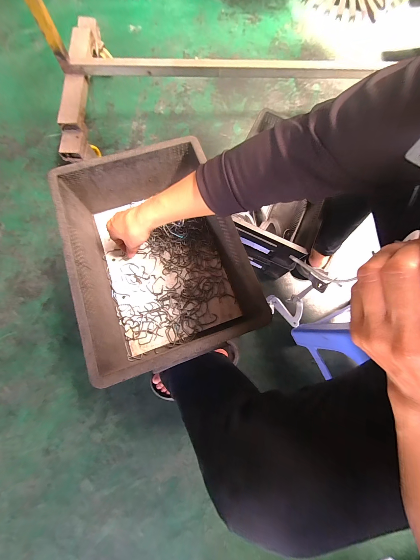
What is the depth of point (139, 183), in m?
0.32
